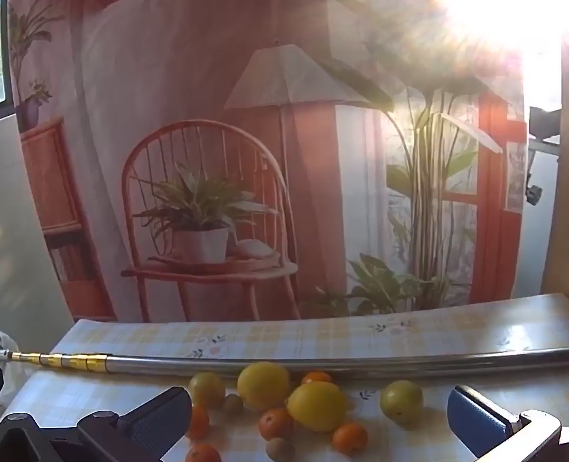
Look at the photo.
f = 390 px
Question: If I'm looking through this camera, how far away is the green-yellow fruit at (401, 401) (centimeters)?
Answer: It's roughly 36.8 cm from the lens.

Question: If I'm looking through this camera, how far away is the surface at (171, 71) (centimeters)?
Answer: It's roughly 78.0 cm from the lens.

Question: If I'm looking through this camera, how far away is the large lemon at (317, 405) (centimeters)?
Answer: It's roughly 37.2 cm from the lens.

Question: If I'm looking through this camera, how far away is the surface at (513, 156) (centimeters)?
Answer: It's roughly 69.2 cm from the lens.

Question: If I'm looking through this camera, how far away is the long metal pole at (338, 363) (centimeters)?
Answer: It's roughly 45.5 cm from the lens.

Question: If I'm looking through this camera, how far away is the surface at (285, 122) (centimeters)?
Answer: It's roughly 77.6 cm from the lens.

